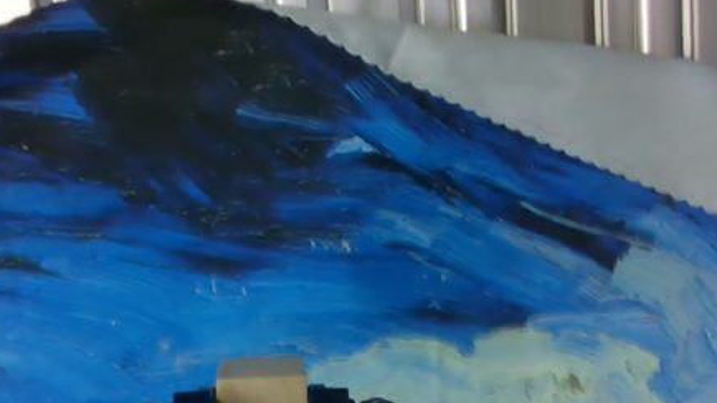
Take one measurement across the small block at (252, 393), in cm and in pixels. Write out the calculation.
Real span ≈ 1.7 cm
Edges: (215, 393), (306, 393)
Span in the image = 306 - 215 = 91 px
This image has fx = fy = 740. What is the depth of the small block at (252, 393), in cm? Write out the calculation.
Distance = focal length * real span / span in the image = 740 * 1.7 / 91 = 13.8 cm
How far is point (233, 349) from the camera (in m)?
0.347
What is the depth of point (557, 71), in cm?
31.6
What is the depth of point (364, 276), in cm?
34.4
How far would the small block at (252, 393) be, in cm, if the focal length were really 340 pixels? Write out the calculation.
Distance = focal length * real span / span in the image = 340 * 1.7 / 91 = 6.4 cm
